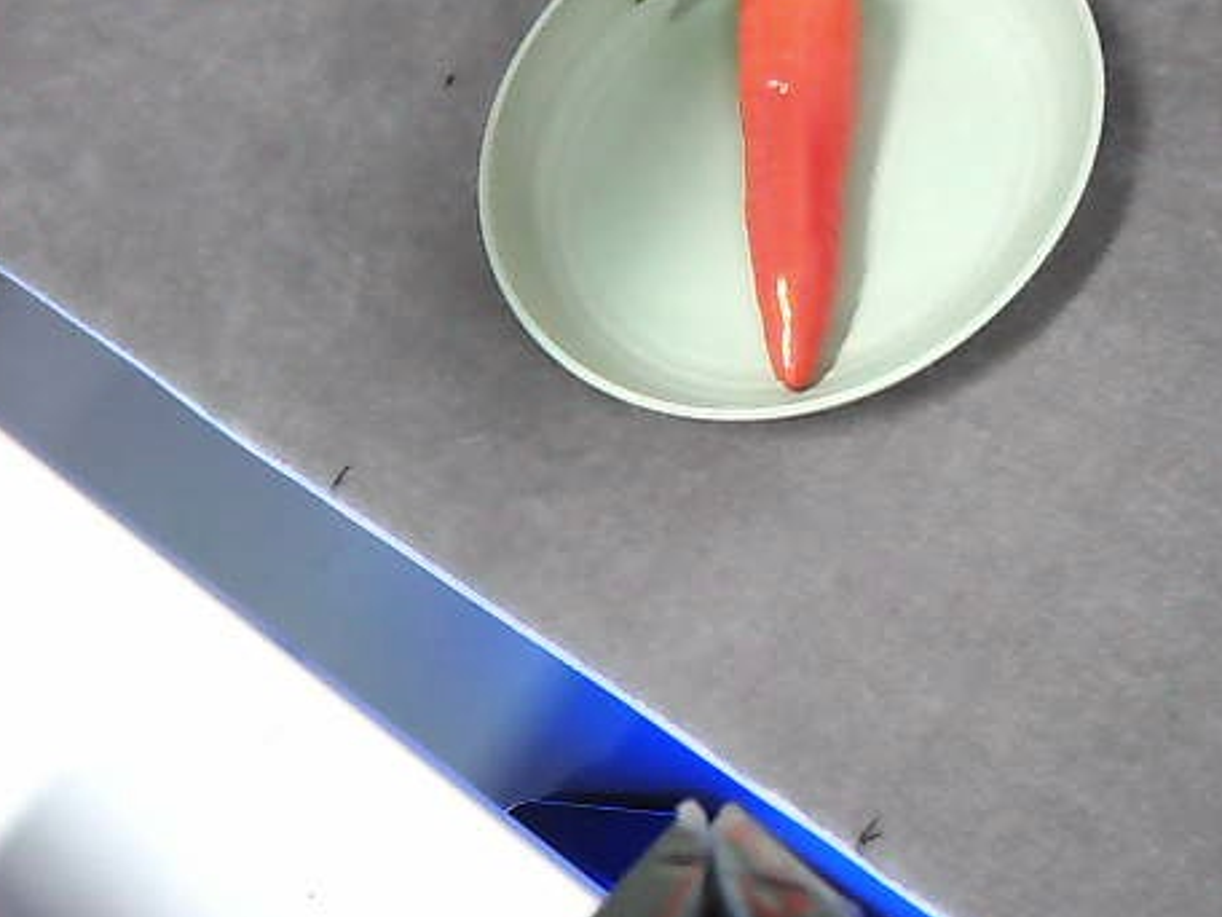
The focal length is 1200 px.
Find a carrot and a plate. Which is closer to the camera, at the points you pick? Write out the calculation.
Carrot: at (794, 14), depth ≈ 36.7 cm
Plate: at (612, 175), depth ≈ 41.9 cm
Compare the depths: 36.7 < 41.9
Closer: carrot
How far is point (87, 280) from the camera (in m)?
0.468
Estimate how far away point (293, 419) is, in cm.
42.6
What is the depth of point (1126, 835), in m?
0.320
